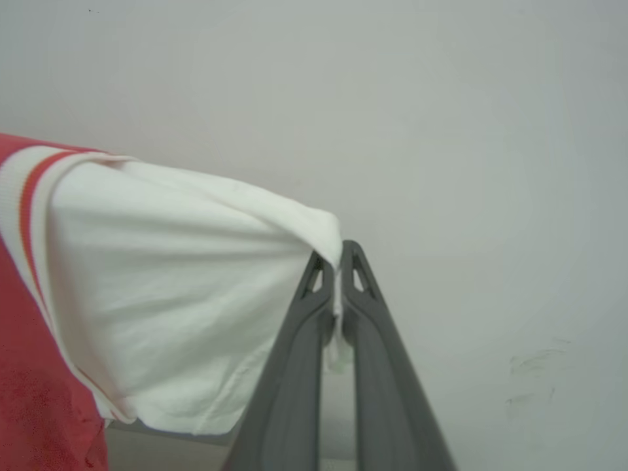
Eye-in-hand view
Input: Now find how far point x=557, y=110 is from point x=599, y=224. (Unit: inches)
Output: ~6.8 inches
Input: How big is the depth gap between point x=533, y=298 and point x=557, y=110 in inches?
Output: ~4.2 inches
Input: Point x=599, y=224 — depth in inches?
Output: ~15.6 inches
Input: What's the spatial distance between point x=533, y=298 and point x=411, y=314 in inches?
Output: ~7.2 inches
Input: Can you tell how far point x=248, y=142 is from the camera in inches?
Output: ~14.7 inches
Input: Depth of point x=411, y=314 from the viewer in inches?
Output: ~18.5 inches
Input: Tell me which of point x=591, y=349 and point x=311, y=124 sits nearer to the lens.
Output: Point x=311, y=124
